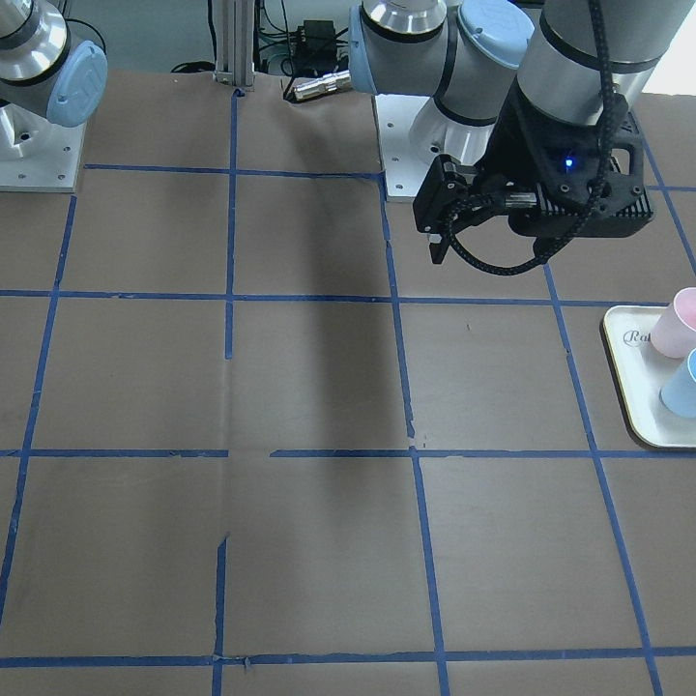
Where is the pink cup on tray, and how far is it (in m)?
(695, 314), 0.937 m
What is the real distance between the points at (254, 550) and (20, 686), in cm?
28.4
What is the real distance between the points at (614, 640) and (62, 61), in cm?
96.3
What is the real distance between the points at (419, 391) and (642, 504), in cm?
30.7
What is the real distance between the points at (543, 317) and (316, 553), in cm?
48.3
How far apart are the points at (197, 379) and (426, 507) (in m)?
0.339
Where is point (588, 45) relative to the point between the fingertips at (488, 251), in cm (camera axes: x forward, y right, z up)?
-20.4, -0.7, 8.4
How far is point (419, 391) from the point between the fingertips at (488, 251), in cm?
35.5
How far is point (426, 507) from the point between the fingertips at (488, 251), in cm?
37.4
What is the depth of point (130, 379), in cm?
90.0
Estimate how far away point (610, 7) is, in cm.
35.6
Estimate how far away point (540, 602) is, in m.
0.778
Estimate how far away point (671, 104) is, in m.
1.221
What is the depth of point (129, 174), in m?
1.081
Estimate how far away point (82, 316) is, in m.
0.944
